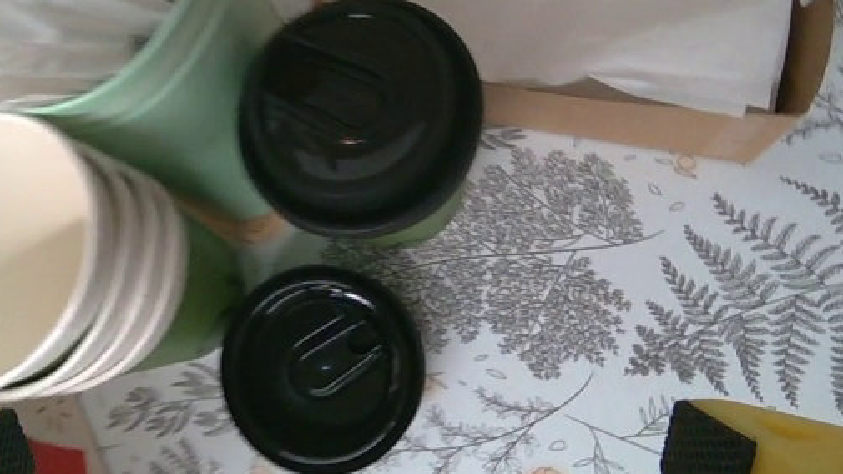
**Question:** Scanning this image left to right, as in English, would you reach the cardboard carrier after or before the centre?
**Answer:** after

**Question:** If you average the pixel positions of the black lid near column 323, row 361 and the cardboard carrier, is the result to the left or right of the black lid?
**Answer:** right

